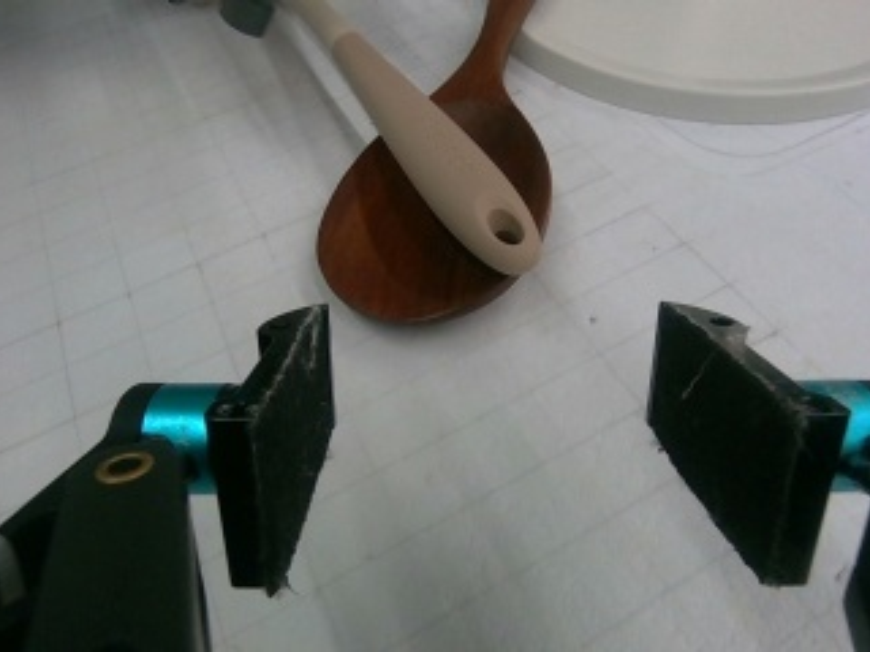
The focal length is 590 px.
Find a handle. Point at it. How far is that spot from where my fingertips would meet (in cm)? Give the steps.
Where the fingertips would meet: pixel (479, 359), depth ≈ 11.2 cm
Handle: pixel (463, 183), depth ≈ 16.5 cm
Ahead = object depth − fingertip depth = 16.5 − 11.2 = 5.3 cm
Right of the fingertips ≈ 0.0 cm
Down from the fingertips ≈ -4.6 cm
Distance = √(ahead² + right² + down²) = √(5.3² + 0.0² + (-4.6)²) = 7.0 cm
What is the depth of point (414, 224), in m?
0.188
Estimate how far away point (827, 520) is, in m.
0.132
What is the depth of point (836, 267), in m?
0.178
